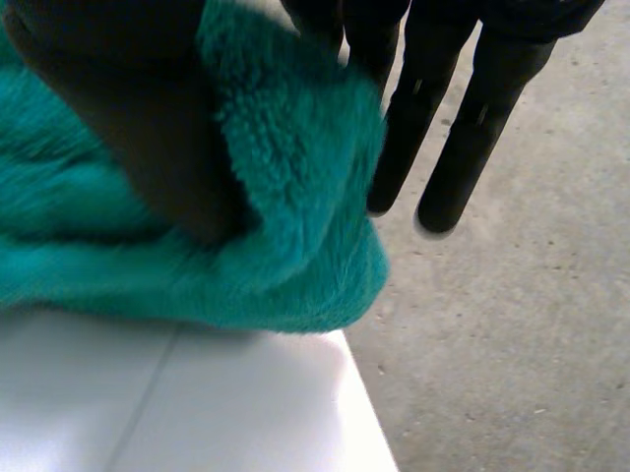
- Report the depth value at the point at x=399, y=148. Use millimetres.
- Approx. 158 millimetres
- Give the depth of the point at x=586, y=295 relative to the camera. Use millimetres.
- Approx. 549 millimetres
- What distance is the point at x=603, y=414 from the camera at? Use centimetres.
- Approx. 60.2 centimetres
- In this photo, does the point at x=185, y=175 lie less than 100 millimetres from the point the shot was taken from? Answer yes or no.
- Yes
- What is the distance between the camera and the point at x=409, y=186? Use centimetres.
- Approx. 48.8 centimetres
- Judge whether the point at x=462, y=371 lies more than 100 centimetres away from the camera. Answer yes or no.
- No
